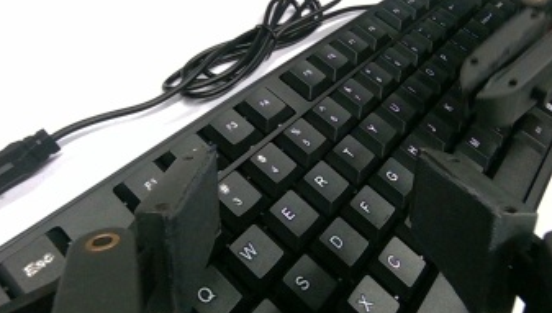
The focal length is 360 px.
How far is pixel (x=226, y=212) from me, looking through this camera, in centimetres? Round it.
12 cm
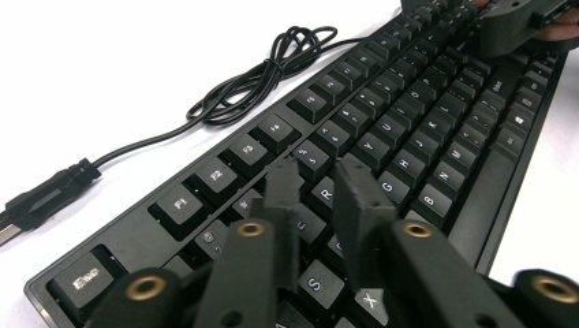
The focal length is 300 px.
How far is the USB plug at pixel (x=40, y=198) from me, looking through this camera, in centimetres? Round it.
12 cm
